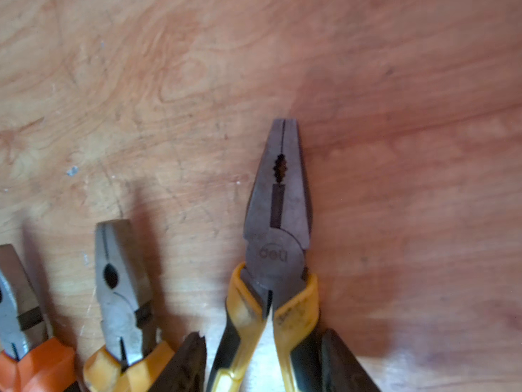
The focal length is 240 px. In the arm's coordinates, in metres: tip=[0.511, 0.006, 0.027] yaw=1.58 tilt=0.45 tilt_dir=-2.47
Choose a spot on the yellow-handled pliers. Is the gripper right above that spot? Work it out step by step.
Yellow-handled pliers: at (273, 281)
Spot straight below the gripper: (263, 344)
Error right in the picture ≈ 0.006 m
Error up in the picture ≈ 0.028 m
Picture right, in the arm's axes = (cos(yaw), sin(yaw)) = (cos(1.58), sin(1.58)) = (-0.009, 1.000)
Picture up, in the arm's axes = (-sin(yaw), cos(yaw)) = (-1.000, -0.009)
Move = error right × picture right + error up × picture up = 0.006 × (-0.009, 1.000) + 0.028 × (-1.000, -0.009) = (-0.028, 0.006) m
New position = tip + move = (0.511, 0.006) + (-0.028, 0.006) = (0.483, 0.012) m
Length of the move = √((-0.028)² + 0.006²) = 0.029 m
Lined up (within 0.02 m)? 0.029 ≥ 0.02, so no
